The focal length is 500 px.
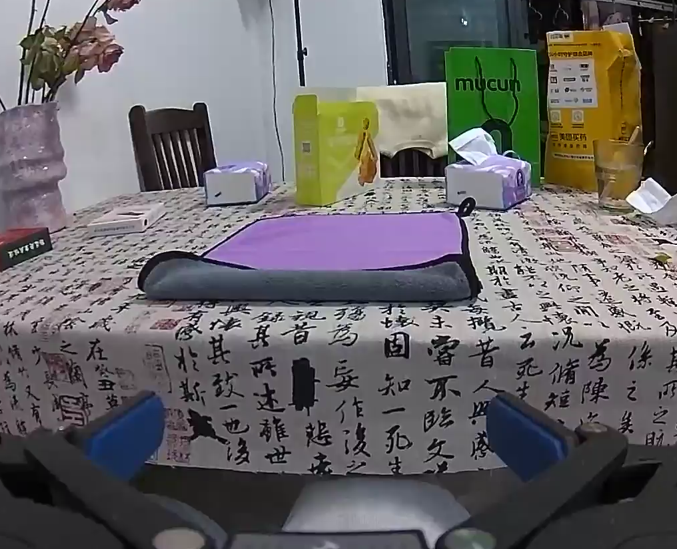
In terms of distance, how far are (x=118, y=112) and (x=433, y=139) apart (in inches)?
41.73

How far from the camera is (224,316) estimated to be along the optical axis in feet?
1.27

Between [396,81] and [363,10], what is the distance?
389 mm

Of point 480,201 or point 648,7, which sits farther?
point 648,7

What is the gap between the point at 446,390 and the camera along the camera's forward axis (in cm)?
33.8

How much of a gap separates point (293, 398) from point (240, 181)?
57.9 centimetres

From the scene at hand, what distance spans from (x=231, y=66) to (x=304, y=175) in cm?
133.4

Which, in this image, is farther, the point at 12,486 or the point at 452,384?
the point at 452,384

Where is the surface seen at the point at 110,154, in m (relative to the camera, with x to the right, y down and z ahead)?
(-0.577, -0.307, 1.143)

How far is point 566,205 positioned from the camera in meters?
0.72

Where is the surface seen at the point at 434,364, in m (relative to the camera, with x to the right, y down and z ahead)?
(0.066, 0.061, 0.330)

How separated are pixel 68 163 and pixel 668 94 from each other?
1249 millimetres

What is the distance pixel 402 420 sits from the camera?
1.144ft

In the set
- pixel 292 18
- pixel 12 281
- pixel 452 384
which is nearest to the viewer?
pixel 452 384

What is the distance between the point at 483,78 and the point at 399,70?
5.110 ft

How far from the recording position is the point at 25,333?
0.39 metres

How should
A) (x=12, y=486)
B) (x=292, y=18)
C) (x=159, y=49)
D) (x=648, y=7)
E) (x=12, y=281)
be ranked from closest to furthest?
1. (x=12, y=486)
2. (x=12, y=281)
3. (x=159, y=49)
4. (x=292, y=18)
5. (x=648, y=7)

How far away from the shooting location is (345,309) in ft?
1.26

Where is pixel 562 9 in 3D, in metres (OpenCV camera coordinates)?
(1.480, -1.747, 2.690)

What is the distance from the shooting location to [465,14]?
2164mm

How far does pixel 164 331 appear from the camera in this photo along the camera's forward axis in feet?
1.20

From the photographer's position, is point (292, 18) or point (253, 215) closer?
point (253, 215)

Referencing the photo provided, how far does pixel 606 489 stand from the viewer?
2.79 inches
